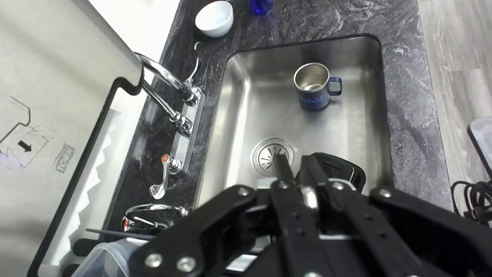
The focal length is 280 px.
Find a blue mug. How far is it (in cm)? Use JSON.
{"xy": [313, 80], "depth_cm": 82.2}
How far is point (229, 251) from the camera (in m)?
0.116
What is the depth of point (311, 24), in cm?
78.2
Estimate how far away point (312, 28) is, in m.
0.773
